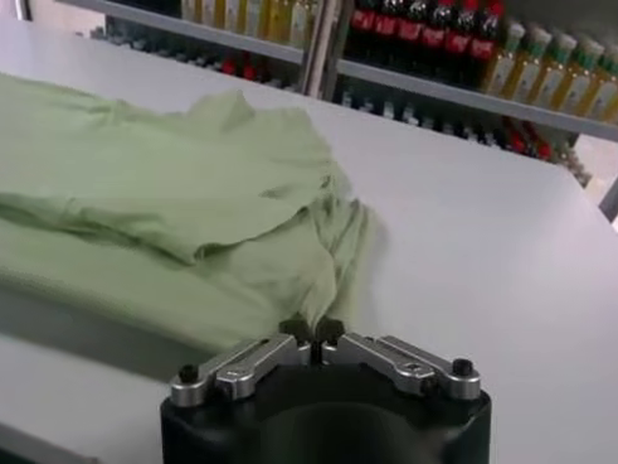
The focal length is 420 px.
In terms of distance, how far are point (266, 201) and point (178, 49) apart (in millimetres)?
1473

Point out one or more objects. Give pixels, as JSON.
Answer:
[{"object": "shirt", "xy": [110, 189]}]

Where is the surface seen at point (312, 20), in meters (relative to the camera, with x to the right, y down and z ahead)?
(0.011, -0.625, 1.242)

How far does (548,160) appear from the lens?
1335mm

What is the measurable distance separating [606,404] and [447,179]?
0.979 feet

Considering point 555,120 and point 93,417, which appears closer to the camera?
point 93,417

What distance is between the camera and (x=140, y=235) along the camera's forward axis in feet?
0.923

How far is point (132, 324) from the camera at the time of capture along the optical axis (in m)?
0.234

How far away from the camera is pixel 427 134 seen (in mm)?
629

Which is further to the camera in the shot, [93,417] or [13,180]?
[13,180]

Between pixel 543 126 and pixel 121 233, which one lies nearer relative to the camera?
pixel 121 233

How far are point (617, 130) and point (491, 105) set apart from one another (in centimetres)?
36.7

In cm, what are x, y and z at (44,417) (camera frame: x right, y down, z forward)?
(-12.3, 8.7, 19.0)

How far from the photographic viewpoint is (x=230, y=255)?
11.36 inches

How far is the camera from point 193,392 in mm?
149

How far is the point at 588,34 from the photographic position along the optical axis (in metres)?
1.408

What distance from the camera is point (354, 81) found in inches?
58.97

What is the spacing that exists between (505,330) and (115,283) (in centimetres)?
26.7
